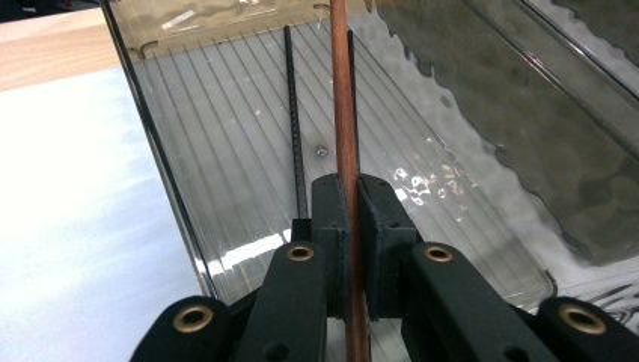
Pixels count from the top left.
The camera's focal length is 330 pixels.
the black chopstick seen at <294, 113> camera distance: 20.5 centimetres
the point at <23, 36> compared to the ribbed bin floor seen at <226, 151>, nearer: the ribbed bin floor seen at <226, 151>
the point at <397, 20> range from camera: 20.8 centimetres
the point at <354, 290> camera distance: 8.6 centimetres
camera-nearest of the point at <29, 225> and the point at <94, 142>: the point at <29, 225>
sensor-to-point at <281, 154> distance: 19.1 centimetres
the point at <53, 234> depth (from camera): 15.7 centimetres
